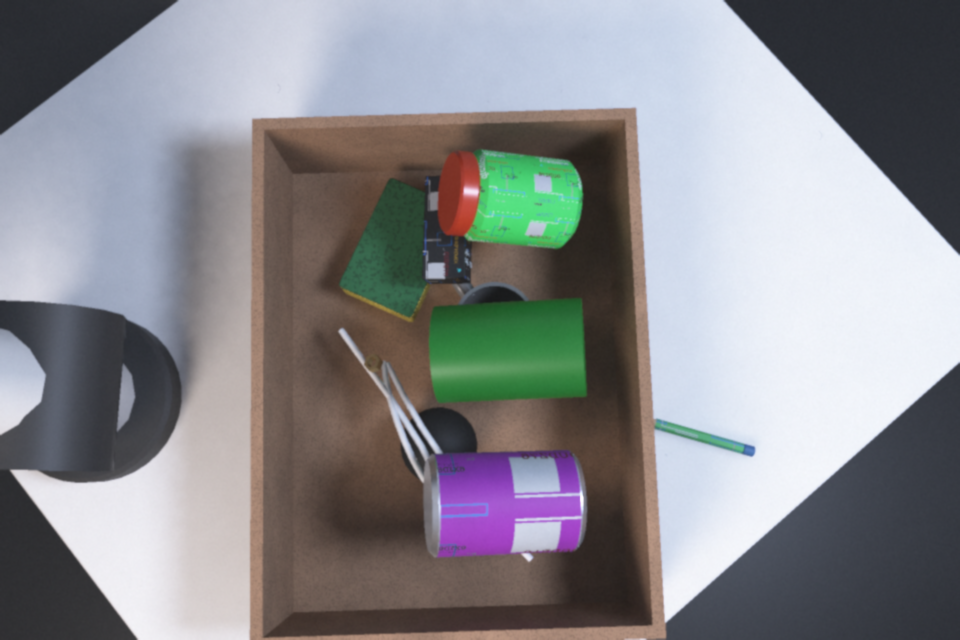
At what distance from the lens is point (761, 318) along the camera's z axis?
0.84 meters

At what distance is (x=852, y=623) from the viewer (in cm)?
152.0

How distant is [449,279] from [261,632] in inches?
11.73

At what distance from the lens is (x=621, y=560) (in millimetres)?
810

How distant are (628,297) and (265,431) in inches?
11.76

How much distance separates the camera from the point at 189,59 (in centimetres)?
87.7

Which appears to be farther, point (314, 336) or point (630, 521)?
point (314, 336)

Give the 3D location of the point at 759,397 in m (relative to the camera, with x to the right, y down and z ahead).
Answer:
(0.244, 0.068, 0.833)

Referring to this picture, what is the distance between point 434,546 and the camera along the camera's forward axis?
2.194 feet

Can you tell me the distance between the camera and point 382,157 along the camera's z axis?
0.82 m

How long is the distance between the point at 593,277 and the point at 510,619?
0.985 feet

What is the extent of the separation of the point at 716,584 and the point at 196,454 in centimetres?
99.0

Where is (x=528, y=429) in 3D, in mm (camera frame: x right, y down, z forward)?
(42, 95, 826)

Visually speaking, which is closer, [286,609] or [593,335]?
[286,609]

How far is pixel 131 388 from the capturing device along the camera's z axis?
793 millimetres

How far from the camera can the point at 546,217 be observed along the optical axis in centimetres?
71.2
